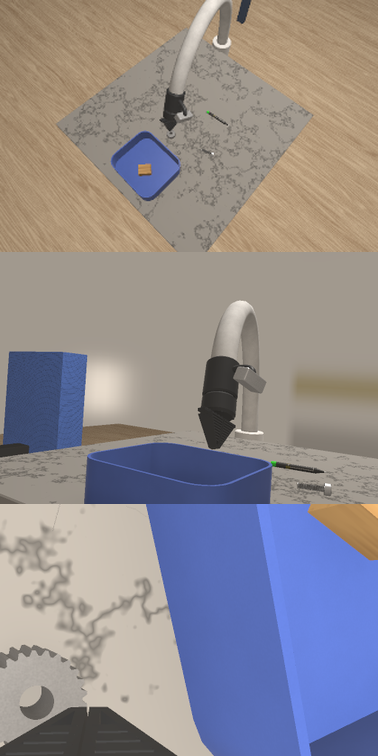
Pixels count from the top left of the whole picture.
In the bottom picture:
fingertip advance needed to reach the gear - 2.9 cm
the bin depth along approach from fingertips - 2.9 cm
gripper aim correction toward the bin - 4.8 cm right and 1.3 cm up
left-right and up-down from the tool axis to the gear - 2.4 cm left and 0.1 cm up
